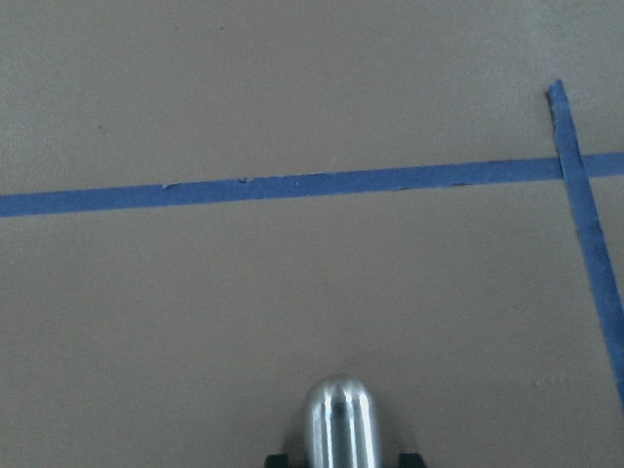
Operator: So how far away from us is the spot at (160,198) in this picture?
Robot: 18.6 cm
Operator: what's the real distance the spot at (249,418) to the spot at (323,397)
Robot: 2.7 cm
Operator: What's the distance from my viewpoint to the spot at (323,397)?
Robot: 16.0 cm
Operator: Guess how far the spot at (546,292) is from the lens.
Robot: 17.1 cm
